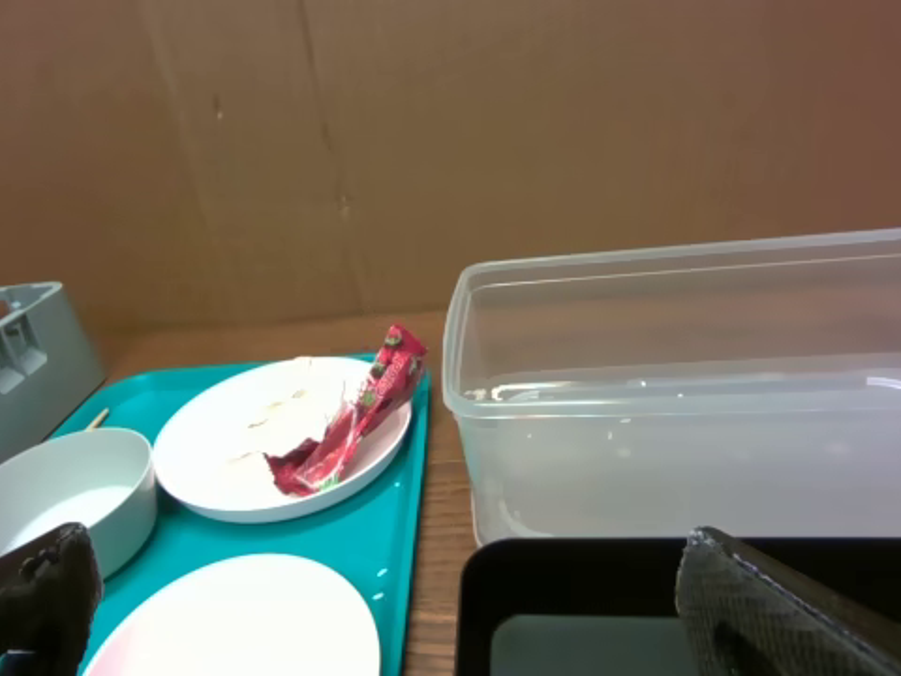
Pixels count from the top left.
Question: Q: fingertip offset to the black tray located at (579,611) in gripper frame? Answer in centimeters. A rough figure will do. Reply in plain English.
Answer: To get to the black tray located at (579,611): 9 cm right, 17 cm down and 14 cm forward.

